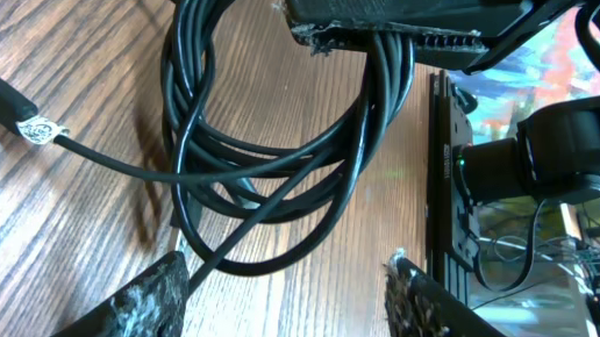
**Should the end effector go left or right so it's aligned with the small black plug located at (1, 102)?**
Looks like left.

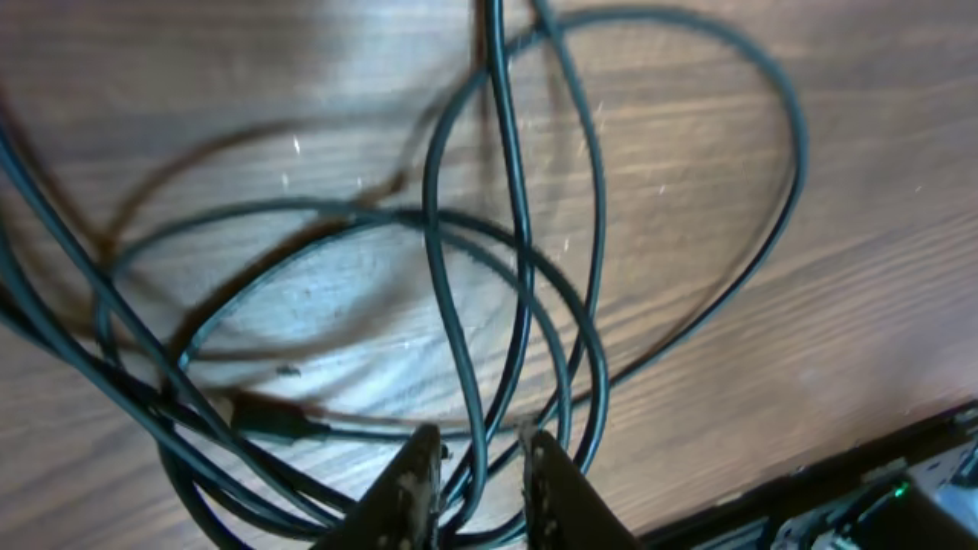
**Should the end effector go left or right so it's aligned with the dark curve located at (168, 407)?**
Looks like left.

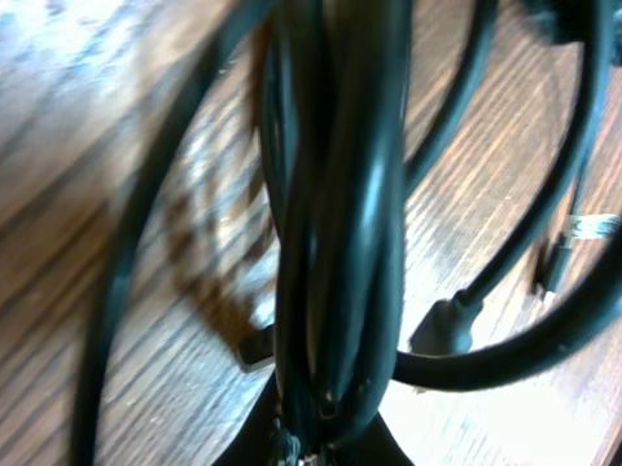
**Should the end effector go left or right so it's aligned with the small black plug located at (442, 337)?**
Looks like right.

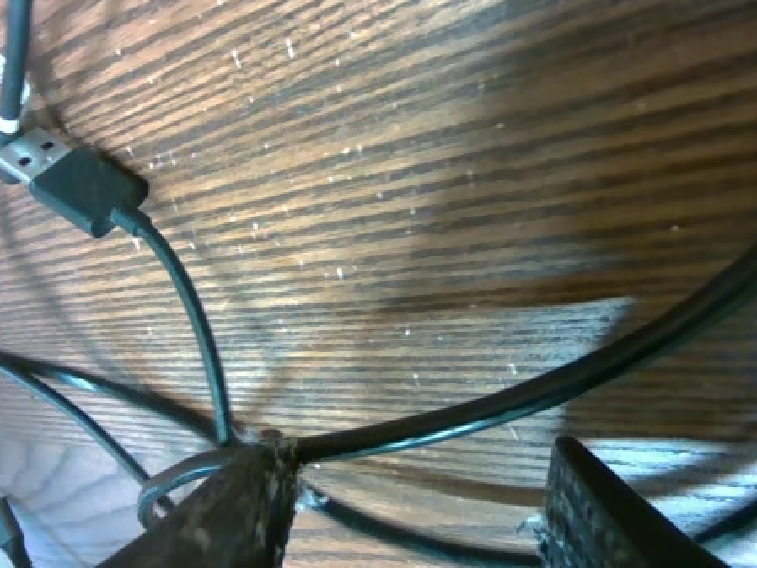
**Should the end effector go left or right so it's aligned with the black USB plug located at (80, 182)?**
Looks like left.

